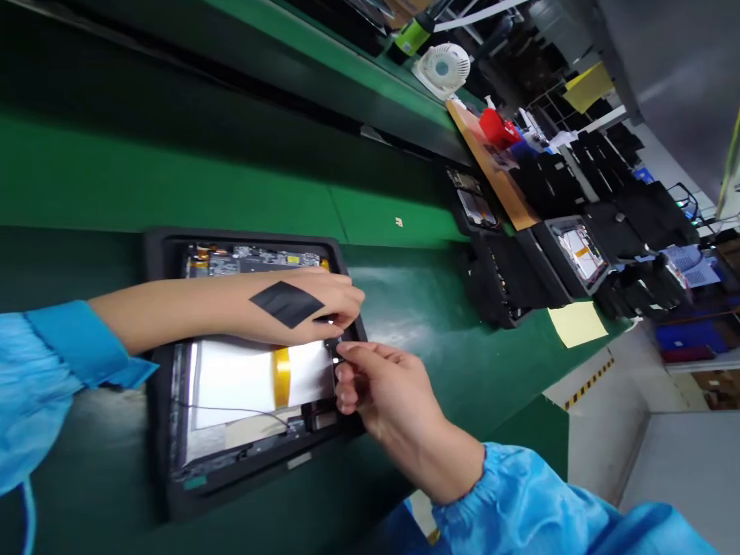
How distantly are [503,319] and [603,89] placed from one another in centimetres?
111.5

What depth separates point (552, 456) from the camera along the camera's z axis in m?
0.923

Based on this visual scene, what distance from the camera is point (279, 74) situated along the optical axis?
1.096m

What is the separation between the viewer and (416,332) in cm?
40.1

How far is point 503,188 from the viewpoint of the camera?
74.6 centimetres

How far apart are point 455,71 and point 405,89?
159 millimetres

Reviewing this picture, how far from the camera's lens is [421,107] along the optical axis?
2.779 ft

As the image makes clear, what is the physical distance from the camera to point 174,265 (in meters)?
0.275

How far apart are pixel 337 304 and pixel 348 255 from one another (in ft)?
0.518

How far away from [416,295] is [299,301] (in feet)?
0.728

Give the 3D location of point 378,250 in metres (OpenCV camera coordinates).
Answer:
(0.014, -0.048, 0.430)

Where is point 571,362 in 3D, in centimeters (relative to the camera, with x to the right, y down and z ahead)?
(42.9, 24.7, 59.8)

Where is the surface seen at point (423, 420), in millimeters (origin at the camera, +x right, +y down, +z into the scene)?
(41, 140, 234)

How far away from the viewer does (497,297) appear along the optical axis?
1.522 feet

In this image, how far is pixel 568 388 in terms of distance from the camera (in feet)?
6.676

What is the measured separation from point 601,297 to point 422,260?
28.10 inches

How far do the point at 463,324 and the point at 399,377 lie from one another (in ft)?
0.755

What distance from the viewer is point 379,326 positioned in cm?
37.9
